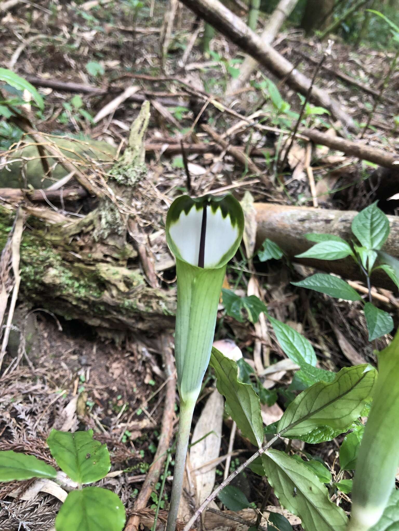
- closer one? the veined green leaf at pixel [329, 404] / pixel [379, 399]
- pixel [379, 399]
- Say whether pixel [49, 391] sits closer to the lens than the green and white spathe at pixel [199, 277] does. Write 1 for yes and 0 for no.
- 0
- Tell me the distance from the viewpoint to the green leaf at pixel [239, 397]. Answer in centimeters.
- 25.9 centimeters
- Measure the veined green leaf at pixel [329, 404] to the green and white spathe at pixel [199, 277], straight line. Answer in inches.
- 4.5 inches
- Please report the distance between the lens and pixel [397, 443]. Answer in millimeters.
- 189 millimeters
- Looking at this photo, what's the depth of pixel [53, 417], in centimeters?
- 35.5 centimeters
